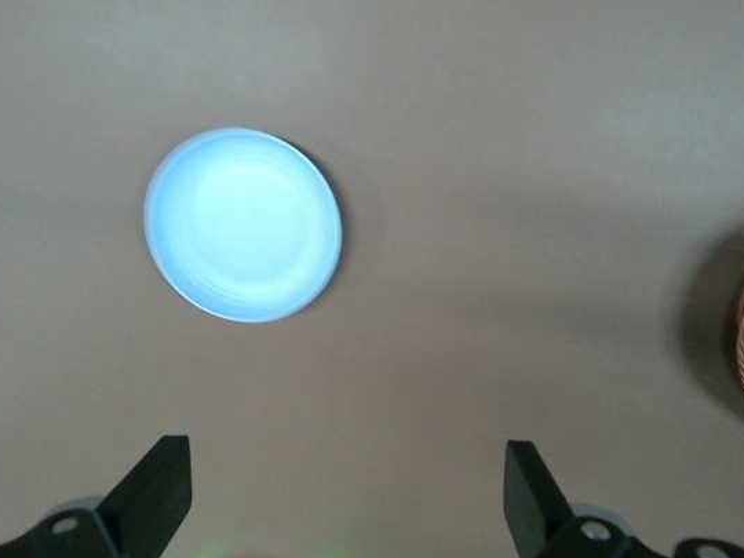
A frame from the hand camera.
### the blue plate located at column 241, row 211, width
about 205 millimetres

